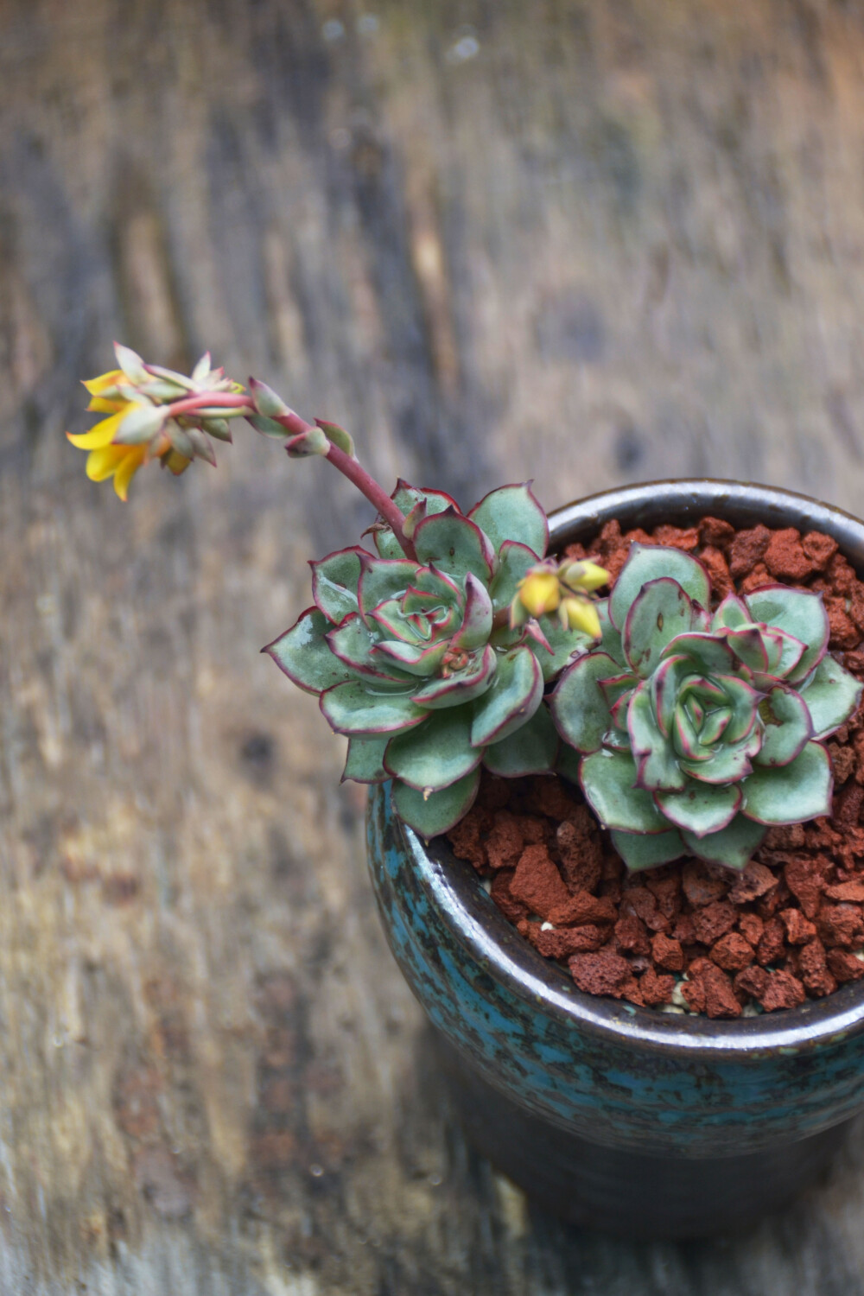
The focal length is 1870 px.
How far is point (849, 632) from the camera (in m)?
0.30
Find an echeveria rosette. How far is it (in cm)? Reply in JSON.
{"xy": [434, 653], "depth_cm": 27.1}
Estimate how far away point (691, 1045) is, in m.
0.27
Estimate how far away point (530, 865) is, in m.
0.29
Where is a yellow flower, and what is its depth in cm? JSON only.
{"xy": [106, 432], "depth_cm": 25.8}
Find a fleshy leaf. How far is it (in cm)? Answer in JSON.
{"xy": [651, 746], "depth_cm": 26.5}
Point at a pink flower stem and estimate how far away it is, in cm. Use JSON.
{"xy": [333, 456], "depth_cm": 26.7}
